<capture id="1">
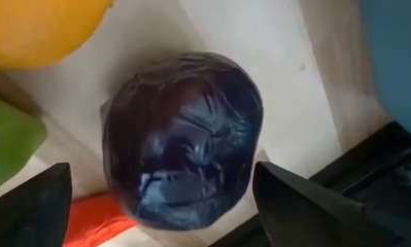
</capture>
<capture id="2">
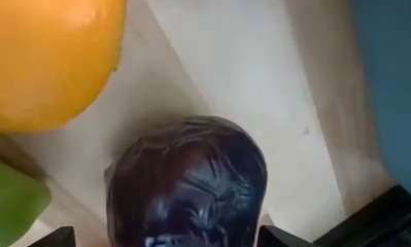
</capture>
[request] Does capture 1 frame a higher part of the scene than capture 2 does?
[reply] no
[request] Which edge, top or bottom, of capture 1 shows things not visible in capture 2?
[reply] bottom
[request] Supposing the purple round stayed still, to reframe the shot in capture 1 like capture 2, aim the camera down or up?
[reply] up
